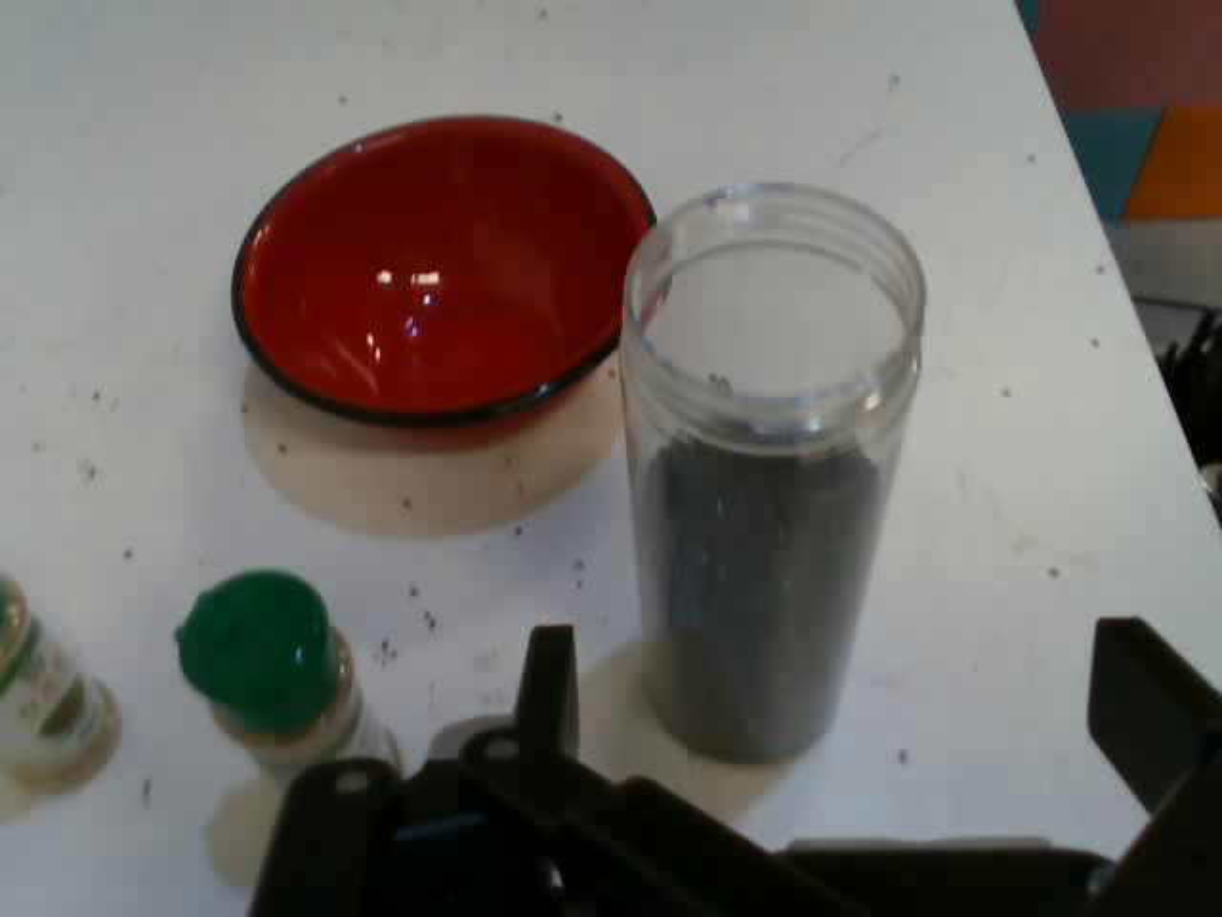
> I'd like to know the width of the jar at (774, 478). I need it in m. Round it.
For the jar at (774, 478), the width is 0.06 m.
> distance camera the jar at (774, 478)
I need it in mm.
The z-distance from the camera to the jar at (774, 478) is 235 mm.
